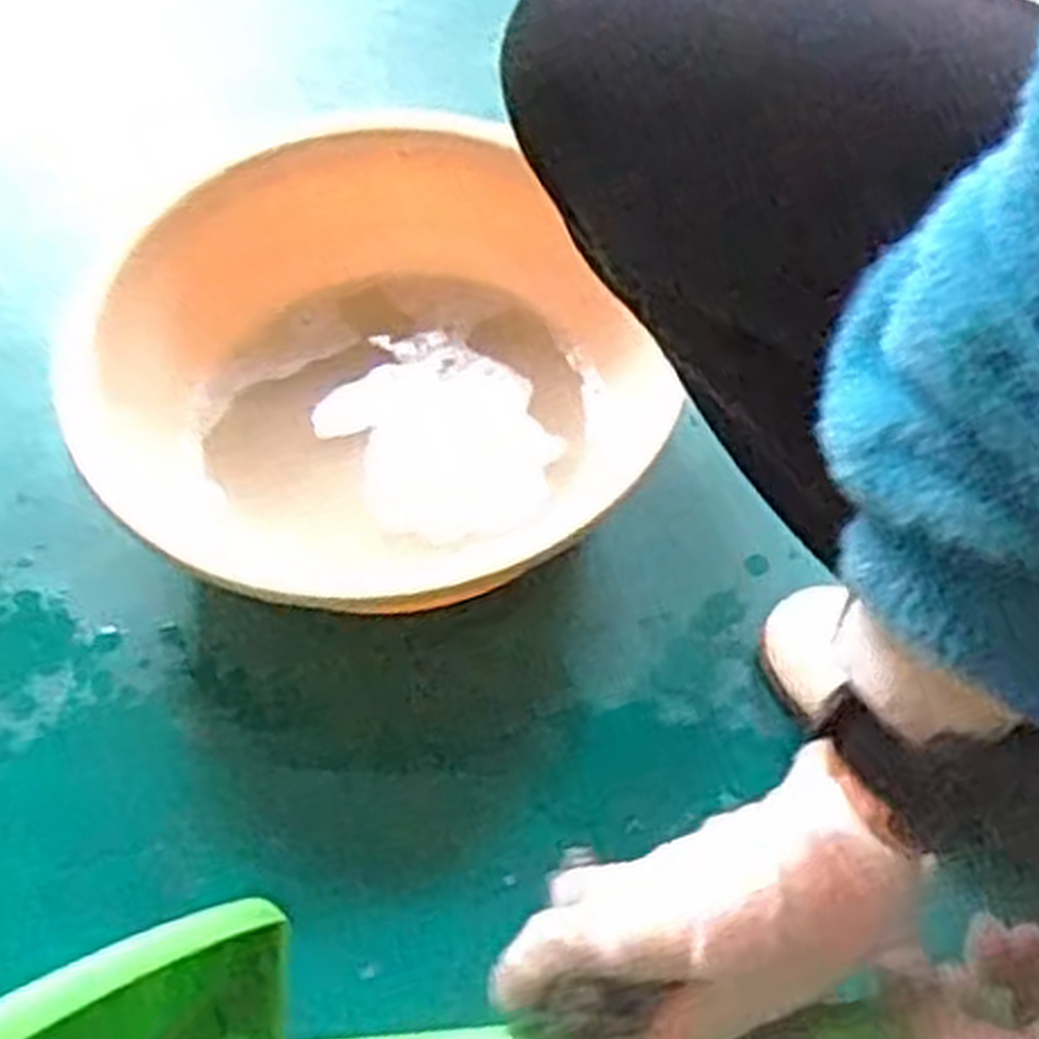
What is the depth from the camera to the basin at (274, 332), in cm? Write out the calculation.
Edges: (107, 510), (551, 201)
Actual size across the line of sight ~ 33.0 cm
Apparent size = sqrt((551 - 107)**2 + (510 - 201)**2) = 541 px
Focal length ~ 1350 px
Distance from the camera = focal length * actual size / apparent size = 1350 * 33.0 / 541 = 82.3 cm
